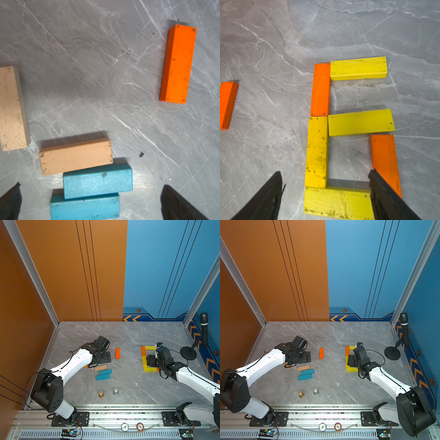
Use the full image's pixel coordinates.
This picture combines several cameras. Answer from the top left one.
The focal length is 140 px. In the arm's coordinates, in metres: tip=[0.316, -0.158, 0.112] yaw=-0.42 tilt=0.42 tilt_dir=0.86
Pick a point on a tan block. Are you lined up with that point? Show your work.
Tan block: at (75, 156)
Spot straight below the gripper: (83, 151)
Gap right in the image ≈ -0.009 m
Gap up in the image ≈ -0.006 m
Image right, in the arm's axes = (cos(yaw), sin(yaw)) = (cos(-0.42), sin(-0.42)) = (0.913, -0.408)
Image up, in the arm's axes = (-sin(yaw), cos(yaw)) = (0.408, 0.913)
Move = gap right × image right + gap up × image up = -0.009 × (0.913, -0.408) + (-0.006) × (0.408, 0.913) = (-0.011, -0.002) m
Target = tip + move = (0.316, -0.158) + (-0.011, -0.002) = (0.305, -0.160) m
Length of the move = √((-0.011)² + (-0.002)²) = 0.011 m
Lined up (within 0.02 m)? 0.011 < 0.02, so yes
